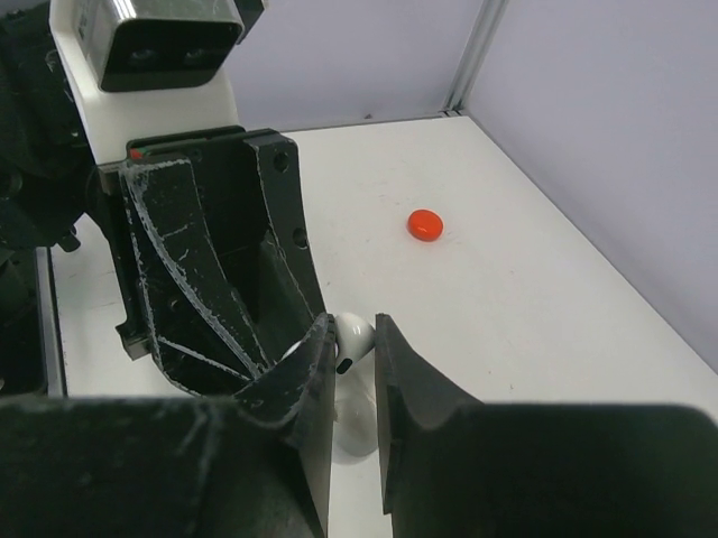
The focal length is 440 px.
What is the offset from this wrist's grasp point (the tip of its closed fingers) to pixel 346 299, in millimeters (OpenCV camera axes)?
(-15, 14, 357)

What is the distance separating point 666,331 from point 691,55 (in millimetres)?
350

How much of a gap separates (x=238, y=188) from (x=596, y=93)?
2.114 feet

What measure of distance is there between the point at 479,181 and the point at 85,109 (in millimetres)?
641

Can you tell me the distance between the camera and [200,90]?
0.169m

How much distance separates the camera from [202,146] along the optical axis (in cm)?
16.6

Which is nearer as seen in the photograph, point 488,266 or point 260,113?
point 488,266

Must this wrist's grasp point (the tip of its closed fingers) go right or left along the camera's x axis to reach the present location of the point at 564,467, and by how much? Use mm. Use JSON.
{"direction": "right", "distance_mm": 16}

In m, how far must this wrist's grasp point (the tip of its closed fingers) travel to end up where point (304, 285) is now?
0.043

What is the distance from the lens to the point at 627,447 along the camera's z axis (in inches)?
1.26

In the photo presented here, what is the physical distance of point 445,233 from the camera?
0.614 meters

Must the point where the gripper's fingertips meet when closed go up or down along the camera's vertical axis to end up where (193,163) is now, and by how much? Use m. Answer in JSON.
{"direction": "up", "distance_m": 0.059}

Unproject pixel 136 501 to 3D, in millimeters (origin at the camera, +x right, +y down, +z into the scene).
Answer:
(-15, 16, 30)

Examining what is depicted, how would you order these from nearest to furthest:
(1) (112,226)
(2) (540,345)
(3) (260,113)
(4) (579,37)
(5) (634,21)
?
1. (1) (112,226)
2. (2) (540,345)
3. (5) (634,21)
4. (4) (579,37)
5. (3) (260,113)

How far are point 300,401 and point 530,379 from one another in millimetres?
472

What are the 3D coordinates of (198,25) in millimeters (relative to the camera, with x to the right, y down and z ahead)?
(-51, -77, 135)

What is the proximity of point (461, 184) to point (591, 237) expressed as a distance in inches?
8.82

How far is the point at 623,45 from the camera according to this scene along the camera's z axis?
587mm

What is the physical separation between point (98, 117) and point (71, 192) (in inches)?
4.37

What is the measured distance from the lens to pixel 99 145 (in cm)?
15.4

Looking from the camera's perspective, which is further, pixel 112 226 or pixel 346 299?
pixel 346 299

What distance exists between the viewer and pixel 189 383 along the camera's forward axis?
0.192m

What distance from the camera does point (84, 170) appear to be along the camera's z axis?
22.3cm

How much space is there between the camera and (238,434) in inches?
1.49

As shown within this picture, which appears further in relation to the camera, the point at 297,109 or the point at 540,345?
the point at 297,109

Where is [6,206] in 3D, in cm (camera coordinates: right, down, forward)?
(-18.3, -3.4, 22.3)

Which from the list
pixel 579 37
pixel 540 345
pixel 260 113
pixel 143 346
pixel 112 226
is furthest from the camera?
pixel 260 113
